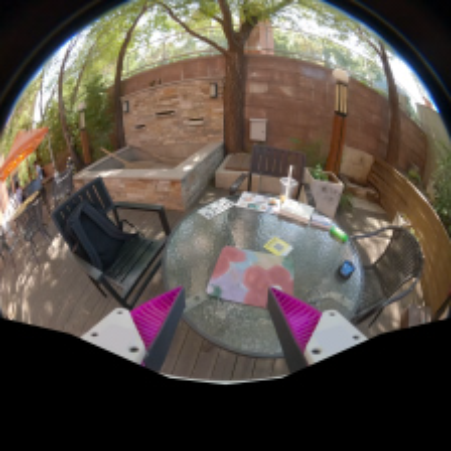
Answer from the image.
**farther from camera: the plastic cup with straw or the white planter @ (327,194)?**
The white planter.

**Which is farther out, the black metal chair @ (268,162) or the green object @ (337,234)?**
The black metal chair.

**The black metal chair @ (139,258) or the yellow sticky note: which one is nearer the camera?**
The yellow sticky note.

